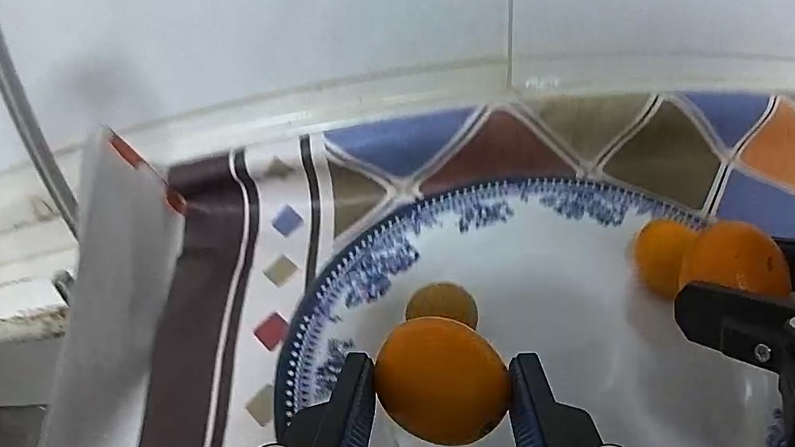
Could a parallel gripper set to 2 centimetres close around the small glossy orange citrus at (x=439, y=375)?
no
